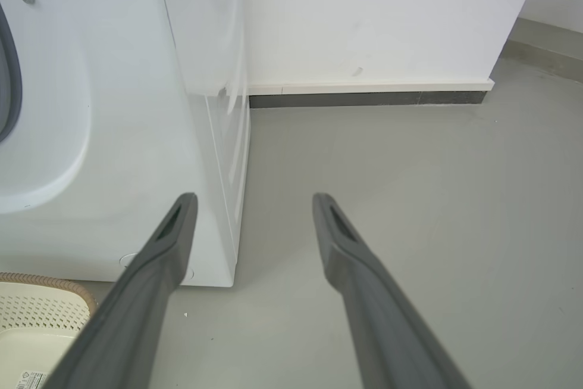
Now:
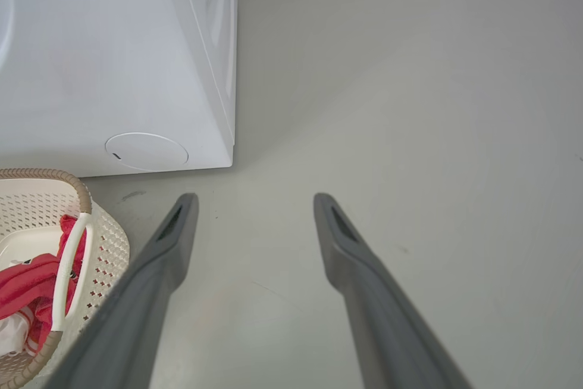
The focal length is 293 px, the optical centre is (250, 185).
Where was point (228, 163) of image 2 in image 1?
[229, 283]
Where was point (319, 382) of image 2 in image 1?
out of view
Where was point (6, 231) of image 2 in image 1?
[1, 327]
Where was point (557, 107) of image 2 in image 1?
[526, 257]
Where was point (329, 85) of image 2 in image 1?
hidden
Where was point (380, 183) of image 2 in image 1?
hidden
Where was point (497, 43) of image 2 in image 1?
[469, 194]
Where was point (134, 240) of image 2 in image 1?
hidden
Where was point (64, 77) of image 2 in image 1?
[109, 210]
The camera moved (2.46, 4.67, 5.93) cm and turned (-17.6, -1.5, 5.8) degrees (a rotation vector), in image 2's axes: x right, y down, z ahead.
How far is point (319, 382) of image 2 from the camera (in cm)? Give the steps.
In image 1: out of view, so can't triangulate
Depth by eye: about 35.0 cm
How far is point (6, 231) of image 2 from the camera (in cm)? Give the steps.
In image 1: (1, 327)
Lens distortion: too large to triangulate
Depth by eye: about 47.4 cm
